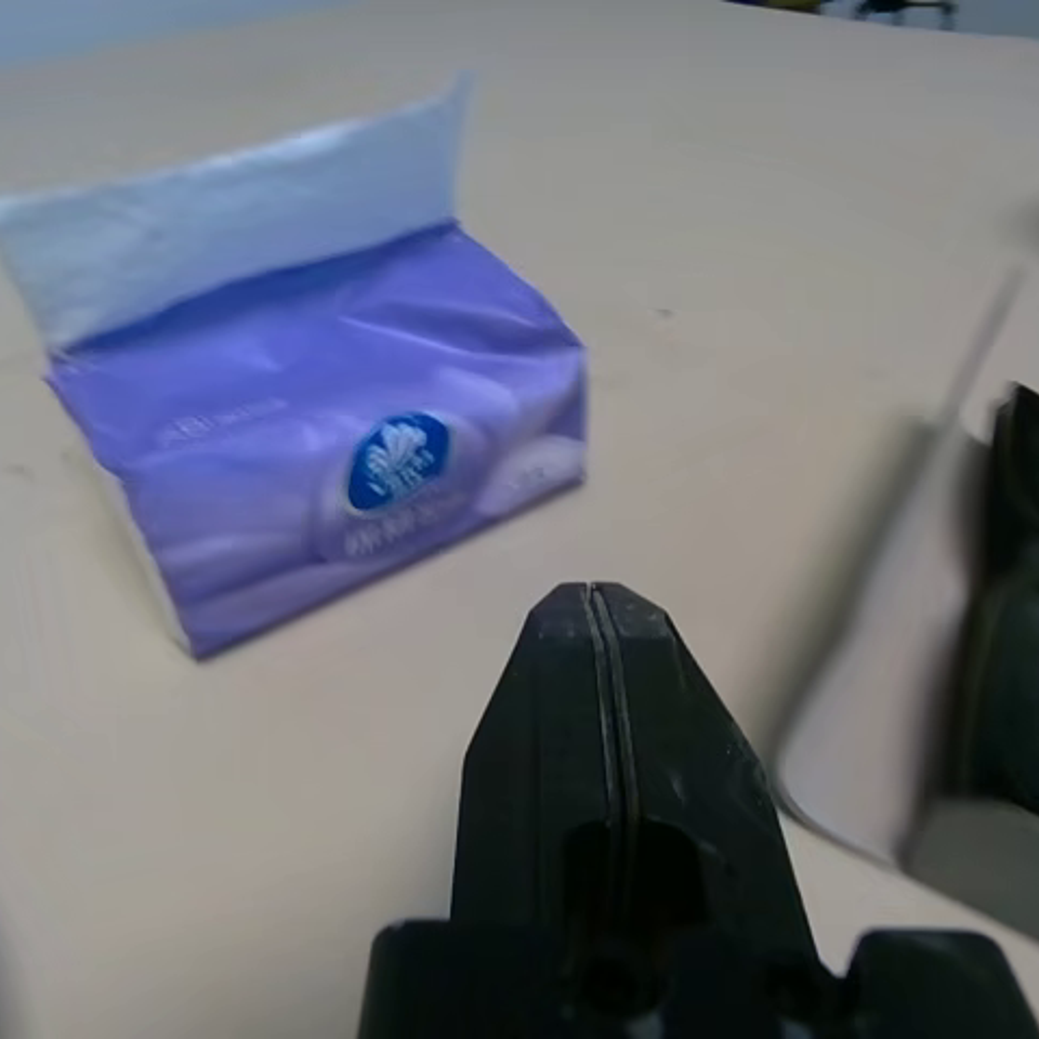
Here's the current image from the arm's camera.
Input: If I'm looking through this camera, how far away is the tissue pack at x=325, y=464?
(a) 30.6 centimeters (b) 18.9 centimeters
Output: b
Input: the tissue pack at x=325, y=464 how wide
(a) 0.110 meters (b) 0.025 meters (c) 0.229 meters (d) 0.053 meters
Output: a
